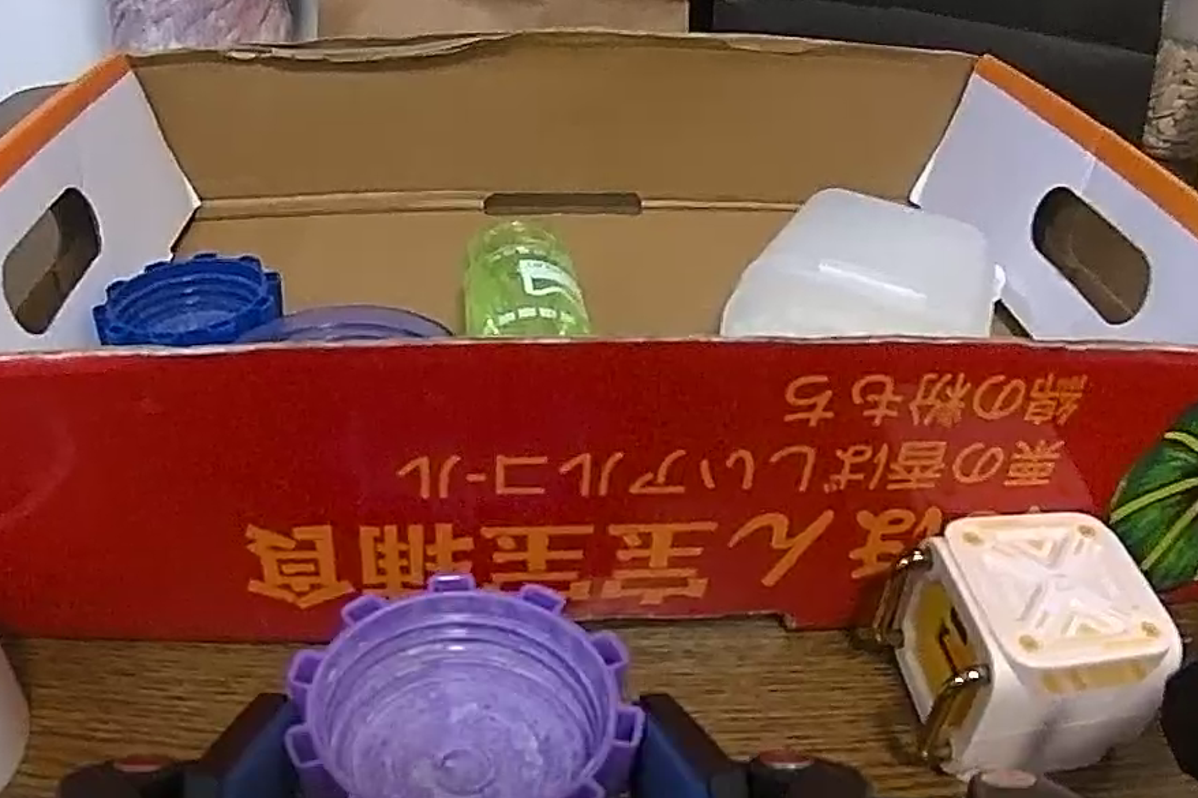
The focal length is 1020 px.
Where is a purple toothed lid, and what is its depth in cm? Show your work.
Location: (461, 734)
Edge pixels: (301, 782), (627, 682)
Size in the image = √((627 - 301)² + (782 - 682)²) = 341 px
Physical size ≈ 5.0 cm
Distance from the camera = focal length · physical size / size in the image = 1020 · 5.0 / 341 = 15.0 cm
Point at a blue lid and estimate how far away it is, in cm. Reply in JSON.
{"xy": [184, 310], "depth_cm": 28.3}
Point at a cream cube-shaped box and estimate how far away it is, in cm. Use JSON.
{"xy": [1030, 641], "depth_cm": 15.4}
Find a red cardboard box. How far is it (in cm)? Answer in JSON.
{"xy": [150, 498], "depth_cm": 17.7}
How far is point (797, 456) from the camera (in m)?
0.171
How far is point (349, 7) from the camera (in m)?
0.540
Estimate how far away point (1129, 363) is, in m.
0.157
